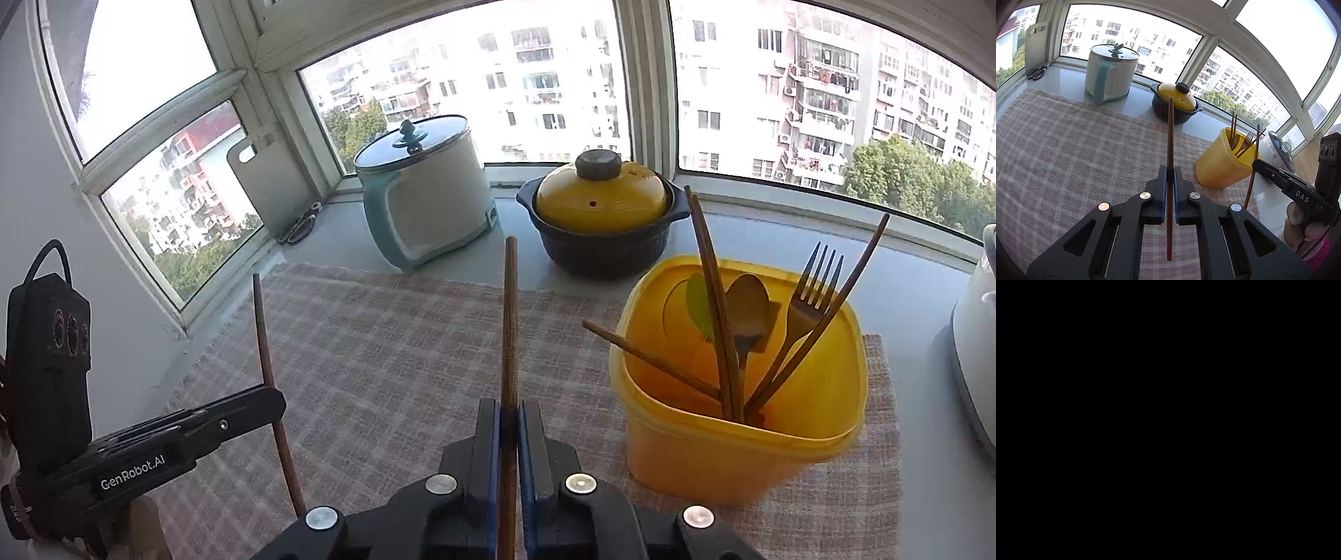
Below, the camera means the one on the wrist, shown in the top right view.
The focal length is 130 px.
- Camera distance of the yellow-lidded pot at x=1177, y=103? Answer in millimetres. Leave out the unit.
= 398
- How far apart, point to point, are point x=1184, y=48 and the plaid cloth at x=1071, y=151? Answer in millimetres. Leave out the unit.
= 538
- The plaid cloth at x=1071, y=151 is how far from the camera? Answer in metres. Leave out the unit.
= 0.241
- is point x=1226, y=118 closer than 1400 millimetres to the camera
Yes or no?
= Yes.
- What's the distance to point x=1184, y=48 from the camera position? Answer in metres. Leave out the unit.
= 0.465
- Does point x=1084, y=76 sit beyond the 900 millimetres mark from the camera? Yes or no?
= No.
